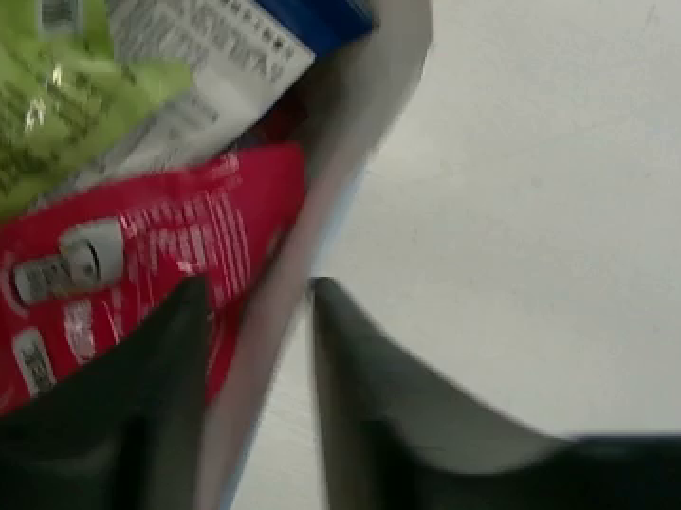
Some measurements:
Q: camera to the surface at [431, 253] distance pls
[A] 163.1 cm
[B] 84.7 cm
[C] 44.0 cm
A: [C] 44.0 cm
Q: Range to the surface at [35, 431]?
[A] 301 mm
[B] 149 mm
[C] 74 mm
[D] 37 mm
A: [C] 74 mm
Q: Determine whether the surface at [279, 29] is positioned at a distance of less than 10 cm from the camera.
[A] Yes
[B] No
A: [B] No
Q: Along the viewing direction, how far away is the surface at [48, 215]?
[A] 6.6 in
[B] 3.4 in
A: [A] 6.6 in
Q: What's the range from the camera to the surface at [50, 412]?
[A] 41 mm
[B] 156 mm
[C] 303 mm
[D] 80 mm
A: [D] 80 mm
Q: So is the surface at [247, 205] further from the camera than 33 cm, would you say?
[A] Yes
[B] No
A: [B] No
